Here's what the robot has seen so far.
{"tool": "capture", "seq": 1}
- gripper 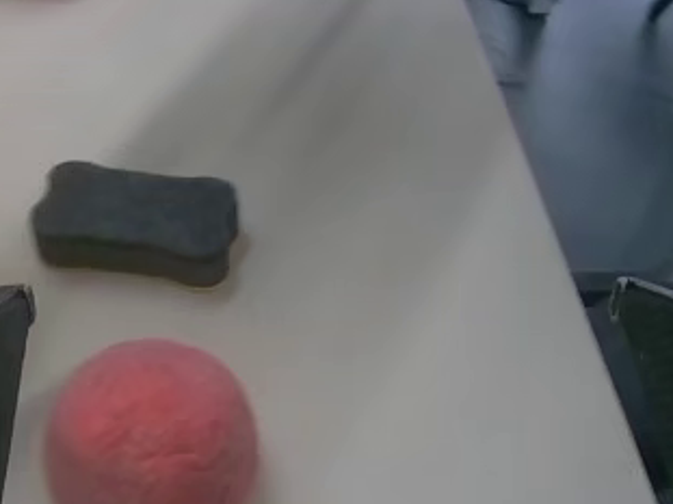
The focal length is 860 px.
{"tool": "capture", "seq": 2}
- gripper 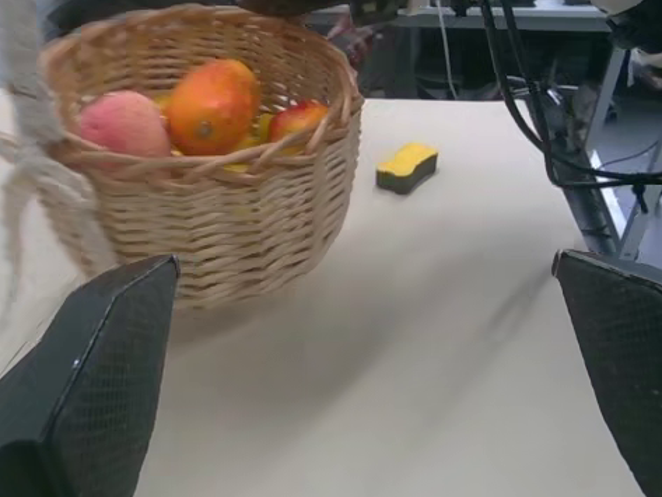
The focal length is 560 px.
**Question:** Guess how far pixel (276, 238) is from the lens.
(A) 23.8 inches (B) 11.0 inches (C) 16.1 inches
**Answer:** (B) 11.0 inches

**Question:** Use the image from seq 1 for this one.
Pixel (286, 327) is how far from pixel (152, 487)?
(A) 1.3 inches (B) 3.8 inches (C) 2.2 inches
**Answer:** (B) 3.8 inches

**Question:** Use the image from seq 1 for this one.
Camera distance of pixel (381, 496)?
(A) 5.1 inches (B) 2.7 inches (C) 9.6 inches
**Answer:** (C) 9.6 inches

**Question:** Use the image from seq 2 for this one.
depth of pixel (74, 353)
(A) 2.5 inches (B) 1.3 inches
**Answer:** (A) 2.5 inches

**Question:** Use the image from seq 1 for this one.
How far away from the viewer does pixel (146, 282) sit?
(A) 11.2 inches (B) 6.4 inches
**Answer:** (A) 11.2 inches

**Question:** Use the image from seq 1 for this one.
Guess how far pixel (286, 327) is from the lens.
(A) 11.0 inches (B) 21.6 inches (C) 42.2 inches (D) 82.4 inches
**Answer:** (A) 11.0 inches

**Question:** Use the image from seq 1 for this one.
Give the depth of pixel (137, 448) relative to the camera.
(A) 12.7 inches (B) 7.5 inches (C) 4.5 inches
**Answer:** (B) 7.5 inches

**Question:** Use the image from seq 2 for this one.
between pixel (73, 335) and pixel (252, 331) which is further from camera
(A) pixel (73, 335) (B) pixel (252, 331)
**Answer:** (B) pixel (252, 331)

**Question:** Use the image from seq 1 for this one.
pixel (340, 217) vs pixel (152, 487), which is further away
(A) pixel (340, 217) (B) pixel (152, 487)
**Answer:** (A) pixel (340, 217)

